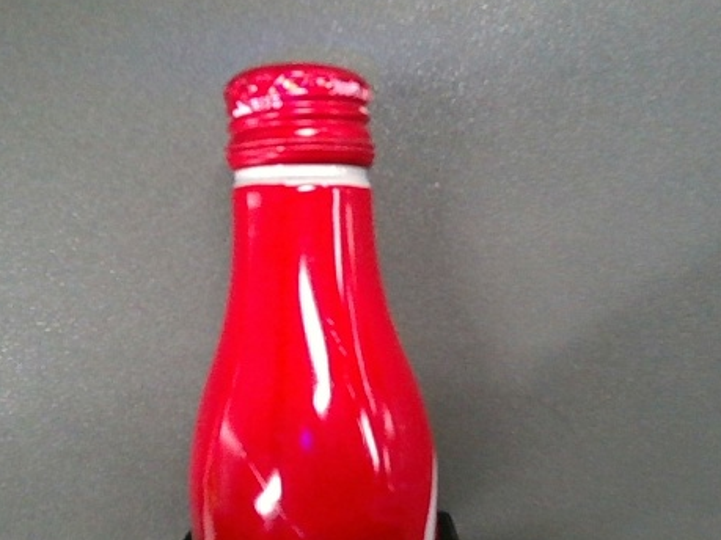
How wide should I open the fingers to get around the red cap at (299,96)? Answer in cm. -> 1.7cm
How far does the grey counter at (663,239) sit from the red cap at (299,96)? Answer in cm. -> 9.7cm
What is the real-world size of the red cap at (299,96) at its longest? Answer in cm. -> 2.4cm
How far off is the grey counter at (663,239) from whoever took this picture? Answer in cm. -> 14.6cm
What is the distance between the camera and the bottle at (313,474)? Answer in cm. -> 10.0cm
